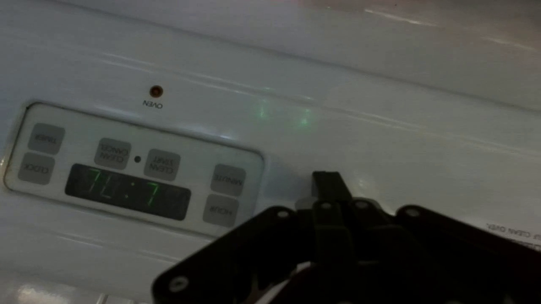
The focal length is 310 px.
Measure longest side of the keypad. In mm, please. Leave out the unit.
144
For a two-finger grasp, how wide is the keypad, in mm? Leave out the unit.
53
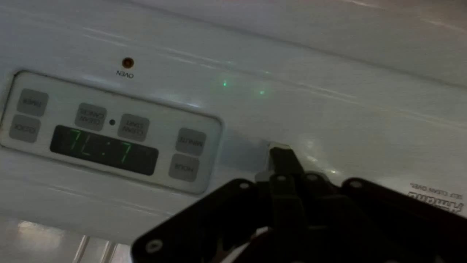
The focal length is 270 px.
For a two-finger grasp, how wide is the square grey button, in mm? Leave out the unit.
19
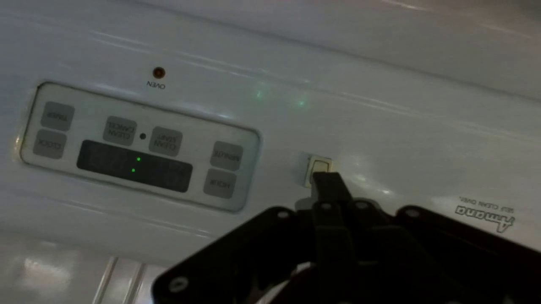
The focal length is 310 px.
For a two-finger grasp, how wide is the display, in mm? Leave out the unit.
18
